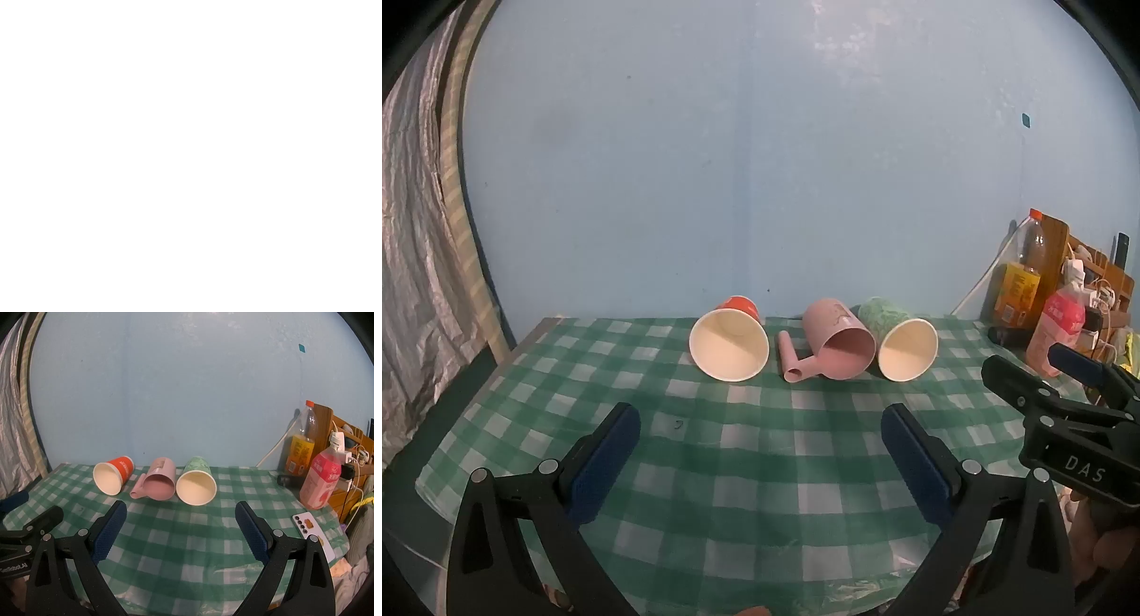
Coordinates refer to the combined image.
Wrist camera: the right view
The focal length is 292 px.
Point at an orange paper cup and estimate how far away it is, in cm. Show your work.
Pixel: (728, 344)
Endpoints: (709, 312), (754, 376)
Apparent size = sqrt((754 - 709)^2 + (376 - 312)^2) = 78 px
True size ≈ 9.0 cm
Depth = focal length * true size / apparent size = 292 * 9.0 / 78 = 33.7 cm
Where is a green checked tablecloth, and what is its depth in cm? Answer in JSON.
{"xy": [761, 473], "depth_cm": 22.3}
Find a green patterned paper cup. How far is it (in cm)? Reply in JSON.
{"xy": [900, 339], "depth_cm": 38.2}
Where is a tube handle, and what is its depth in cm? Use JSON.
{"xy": [788, 354], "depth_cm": 35.2}
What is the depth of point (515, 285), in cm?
40.6
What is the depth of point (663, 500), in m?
0.190
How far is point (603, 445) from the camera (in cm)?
7.1
